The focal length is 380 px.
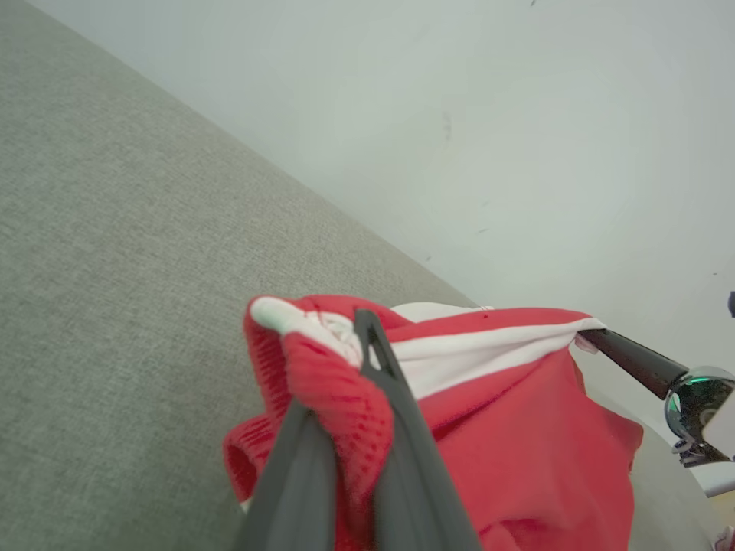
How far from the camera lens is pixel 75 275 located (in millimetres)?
132

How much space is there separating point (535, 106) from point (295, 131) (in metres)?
0.33

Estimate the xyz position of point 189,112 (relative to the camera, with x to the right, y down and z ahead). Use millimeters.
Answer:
(-139, -128, 290)

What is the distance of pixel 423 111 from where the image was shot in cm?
53.3

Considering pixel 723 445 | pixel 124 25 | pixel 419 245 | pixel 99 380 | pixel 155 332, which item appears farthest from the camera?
pixel 419 245

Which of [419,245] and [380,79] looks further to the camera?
[419,245]

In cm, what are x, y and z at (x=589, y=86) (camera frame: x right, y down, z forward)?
(29.2, -24.8, 51.3)

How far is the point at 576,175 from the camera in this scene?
0.58m

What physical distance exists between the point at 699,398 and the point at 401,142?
44.8cm

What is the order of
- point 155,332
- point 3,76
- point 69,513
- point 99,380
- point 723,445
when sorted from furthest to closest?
point 723,445 → point 3,76 → point 155,332 → point 99,380 → point 69,513

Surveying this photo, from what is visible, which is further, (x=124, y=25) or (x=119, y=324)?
(x=124, y=25)

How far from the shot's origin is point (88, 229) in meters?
0.15

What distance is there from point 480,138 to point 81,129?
49.5 cm

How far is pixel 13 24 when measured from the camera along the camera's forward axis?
0.730 feet

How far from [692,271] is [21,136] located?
89.9 centimetres

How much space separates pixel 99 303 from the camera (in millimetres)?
131

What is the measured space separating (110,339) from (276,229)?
0.13m

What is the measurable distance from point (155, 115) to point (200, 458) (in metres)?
0.23

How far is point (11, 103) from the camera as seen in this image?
16.9cm

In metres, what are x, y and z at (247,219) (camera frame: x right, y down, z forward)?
(-0.071, -0.034, 0.224)

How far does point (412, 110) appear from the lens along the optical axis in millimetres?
532

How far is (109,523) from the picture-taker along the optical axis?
94 mm
